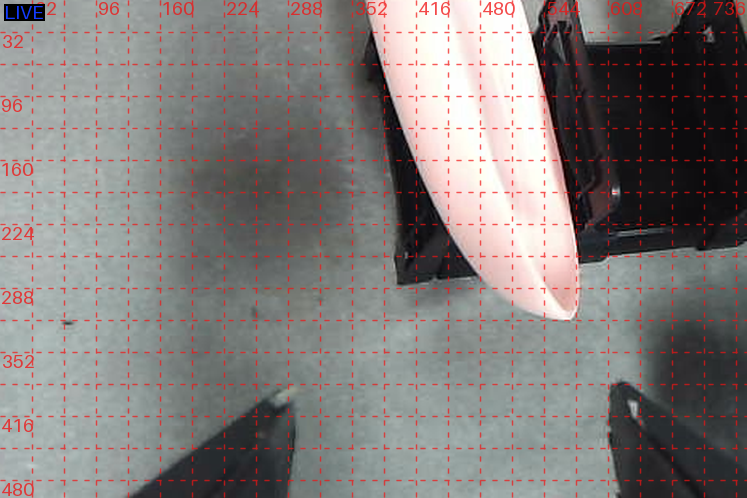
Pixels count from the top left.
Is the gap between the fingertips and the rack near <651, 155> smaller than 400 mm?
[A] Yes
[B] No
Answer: [A] Yes
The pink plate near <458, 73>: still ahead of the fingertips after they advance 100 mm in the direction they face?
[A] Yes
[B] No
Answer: [B] No
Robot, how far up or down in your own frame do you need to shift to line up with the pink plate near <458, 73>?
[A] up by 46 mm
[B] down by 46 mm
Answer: [A] up by 46 mm
